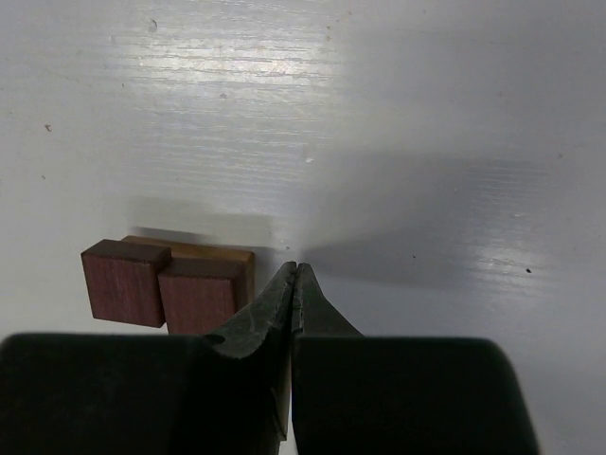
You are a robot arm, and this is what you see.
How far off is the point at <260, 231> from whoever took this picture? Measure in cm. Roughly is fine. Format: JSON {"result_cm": 16}
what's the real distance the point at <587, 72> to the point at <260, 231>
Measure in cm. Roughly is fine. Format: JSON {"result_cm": 13}
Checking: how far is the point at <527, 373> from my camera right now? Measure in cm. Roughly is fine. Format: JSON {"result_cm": 16}
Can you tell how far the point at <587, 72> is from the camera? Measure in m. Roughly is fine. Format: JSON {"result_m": 0.12}
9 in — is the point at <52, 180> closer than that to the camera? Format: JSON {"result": true}
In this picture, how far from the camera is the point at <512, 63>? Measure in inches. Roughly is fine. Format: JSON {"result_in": 5}
